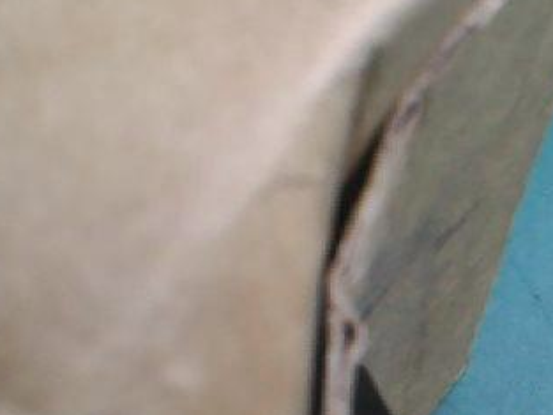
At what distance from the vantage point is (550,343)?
24.1cm

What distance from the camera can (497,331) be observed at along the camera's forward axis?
0.802 feet

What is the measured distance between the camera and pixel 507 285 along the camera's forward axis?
0.250 metres

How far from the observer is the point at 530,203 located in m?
0.261
